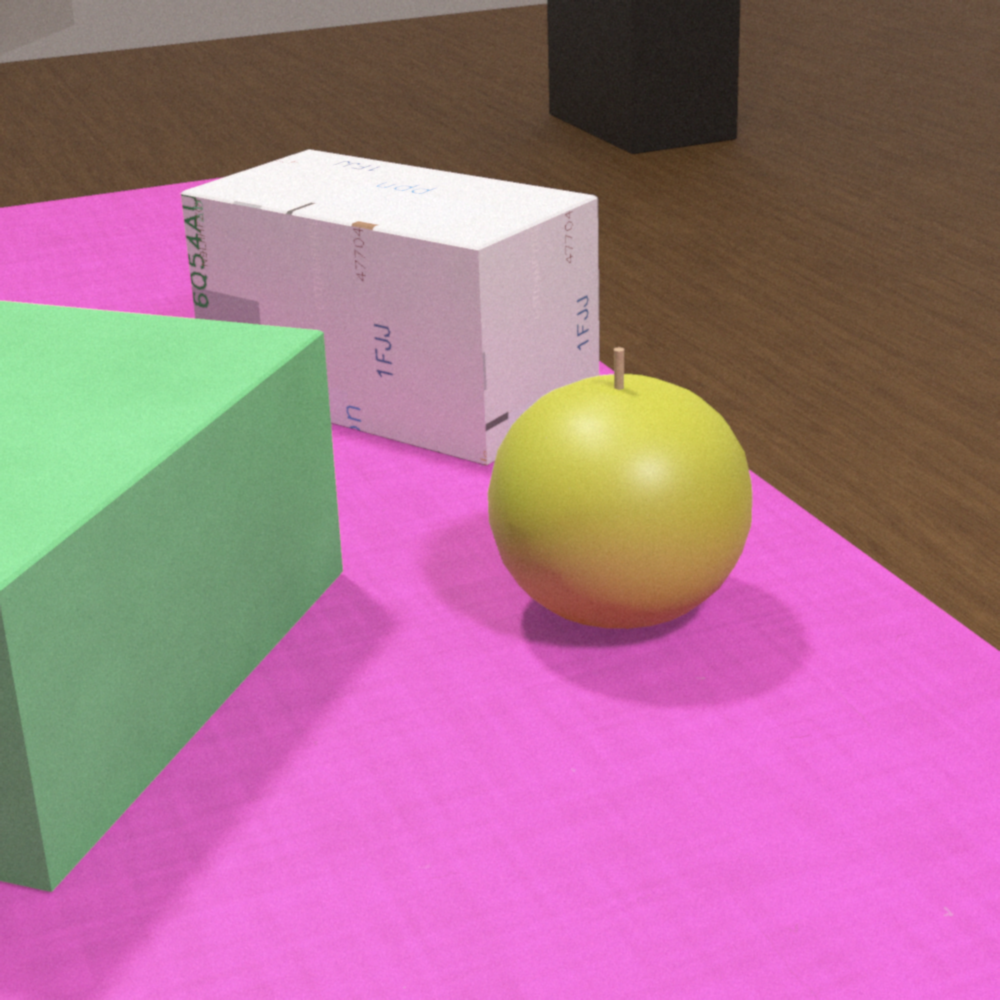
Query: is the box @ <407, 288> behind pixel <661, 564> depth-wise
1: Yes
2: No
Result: 1
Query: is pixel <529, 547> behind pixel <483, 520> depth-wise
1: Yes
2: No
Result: 2
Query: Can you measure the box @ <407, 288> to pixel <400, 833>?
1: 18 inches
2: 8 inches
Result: 2
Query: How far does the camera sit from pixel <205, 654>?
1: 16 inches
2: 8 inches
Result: 1
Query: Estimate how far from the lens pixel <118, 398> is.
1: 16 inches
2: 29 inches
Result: 1
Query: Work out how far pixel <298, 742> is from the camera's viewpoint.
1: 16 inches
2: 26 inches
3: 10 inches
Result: 1
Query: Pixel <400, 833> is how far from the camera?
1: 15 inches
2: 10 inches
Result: 1
